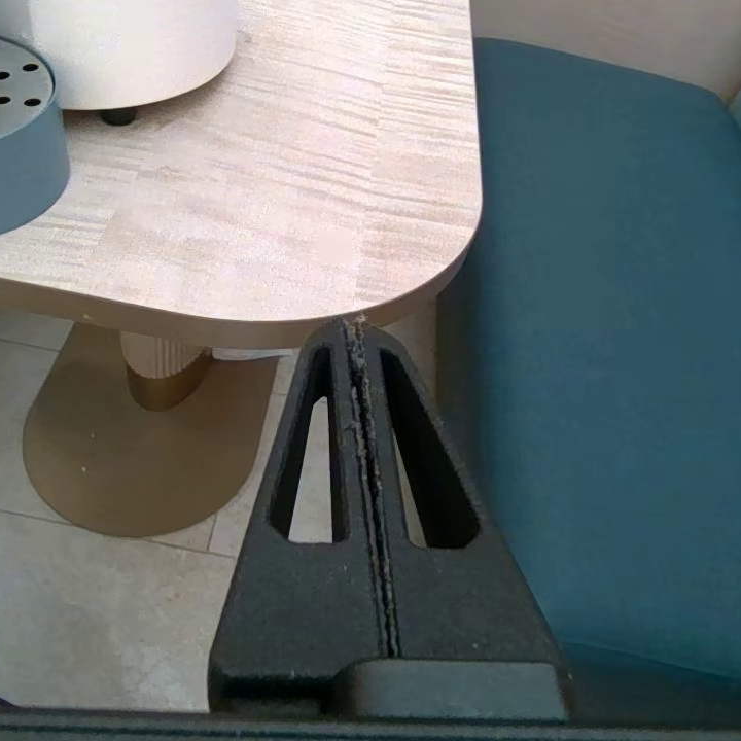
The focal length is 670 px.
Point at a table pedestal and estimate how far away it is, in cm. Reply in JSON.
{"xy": [146, 415], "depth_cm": 117.7}
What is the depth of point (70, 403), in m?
1.17
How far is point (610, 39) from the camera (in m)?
1.27
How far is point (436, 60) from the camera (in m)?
0.52
